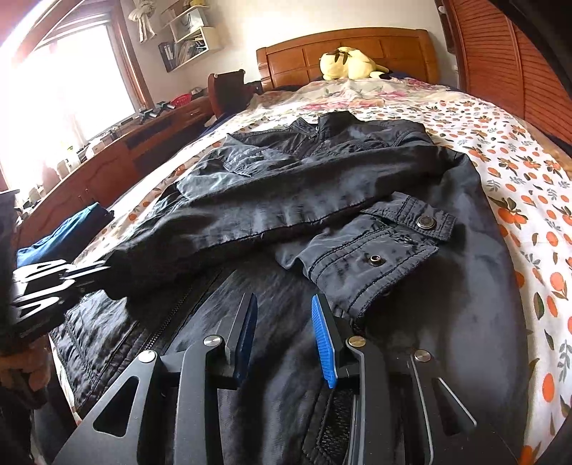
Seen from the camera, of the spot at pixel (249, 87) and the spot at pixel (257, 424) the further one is the spot at pixel (249, 87).
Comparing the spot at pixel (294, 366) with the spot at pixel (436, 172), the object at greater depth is the spot at pixel (436, 172).
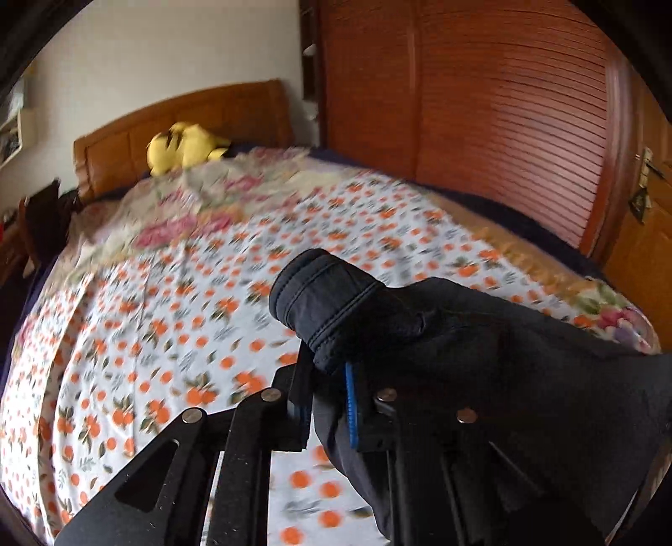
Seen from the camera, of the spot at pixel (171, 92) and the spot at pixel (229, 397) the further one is the spot at pixel (171, 92).
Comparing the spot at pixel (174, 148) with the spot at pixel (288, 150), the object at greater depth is the spot at pixel (288, 150).
